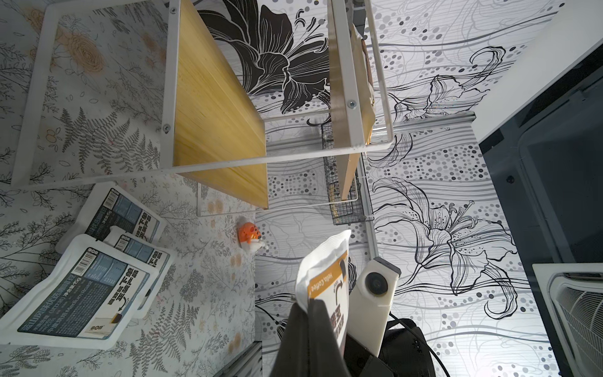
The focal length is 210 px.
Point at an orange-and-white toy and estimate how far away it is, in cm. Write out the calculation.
Pixel: (250, 236)
Edge pixels: (242, 225), (257, 249)
Size in pixels = √((257 − 242)² + (249 − 225)²) = 28 px
Real size ≈ 8.5 cm
Distance from the camera = focal length × real size ÷ size in pixels = 210 × 8.5 ÷ 28 = 63.8 cm
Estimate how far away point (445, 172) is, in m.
0.861
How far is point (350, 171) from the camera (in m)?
0.258
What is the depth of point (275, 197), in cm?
92.8
